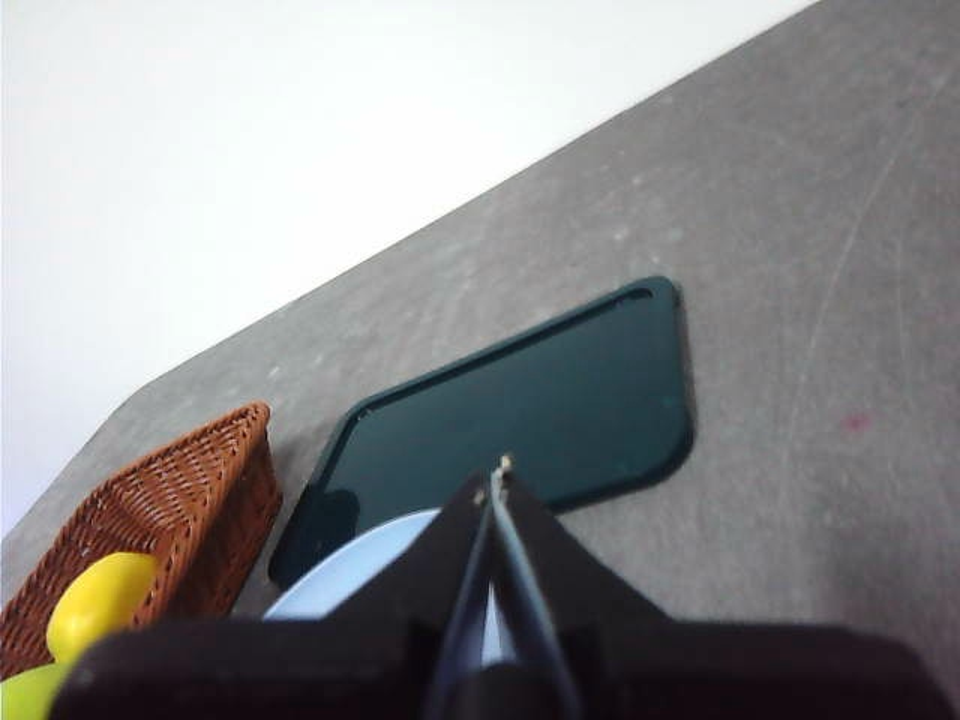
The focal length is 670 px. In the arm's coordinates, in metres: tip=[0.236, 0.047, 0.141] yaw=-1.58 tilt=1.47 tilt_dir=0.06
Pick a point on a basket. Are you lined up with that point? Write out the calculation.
Basket: pixel (221, 524)
Going straight down, the gripper lands: below the picture
Offset right in the picture ≈ -0.237 m
Offset up in the picture ≈ 0.211 m
Picture right, in the arm's axes = (cos(yaw), sin(yaw)) = (cos(-1.58), sin(-1.58)) = (-0.009, -1.000)
Picture up, in the arm's axes = (-sin(yaw), cos(yaw)) = (1.000, -0.009)
Move = offset right × picture right + offset up × picture up = -0.237 × (-0.009, -1.000) + 0.211 × (1.000, -0.009) = (0.213, 0.235) m
Target = tip + move = (0.236, 0.047) + (0.213, 0.235) = (0.449, 0.282) m
Length of the move = √(0.213² + 0.235²) = 0.317 m
Lined up (within 0.02 m)? 0.317 ≥ 0.02, so no
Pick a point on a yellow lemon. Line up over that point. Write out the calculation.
Yellow lemon: pixel (98, 603)
Going straight down, the gripper lands: below the picture
Offset right in the picture ≈ -0.297 m
Offset up in the picture ≈ 0.169 m
Picture right, in the arm's axes = (cos(yaw), sin(yaw)) = (cos(-1.58), sin(-1.58)) = (-0.009, -1.000)
Picture up, in the arm's axes = (-sin(yaw), cos(yaw)) = (1.000, -0.009)
Move = offset right × picture right + offset up × picture up = -0.297 × (-0.009, -1.000) + 0.169 × (1.000, -0.009) = (0.172, 0.295) m
Target = tip + move = (0.236, 0.047) + (0.172, 0.295) = (0.408, 0.342) m
Length of the move = √(0.172² + 0.295²) = 0.341 m
Lined up before moving (within 0.02 m)? 0.341 ≥ 0.02, so no
